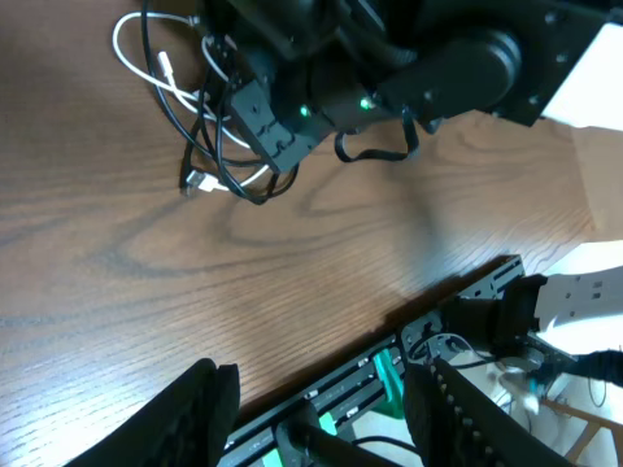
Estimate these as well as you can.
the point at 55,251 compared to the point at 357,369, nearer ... The point at 55,251.
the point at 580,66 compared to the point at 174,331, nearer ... The point at 580,66.
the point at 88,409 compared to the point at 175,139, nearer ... The point at 88,409.
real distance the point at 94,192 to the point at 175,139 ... 3.2 in.
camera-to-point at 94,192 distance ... 12.9 in.
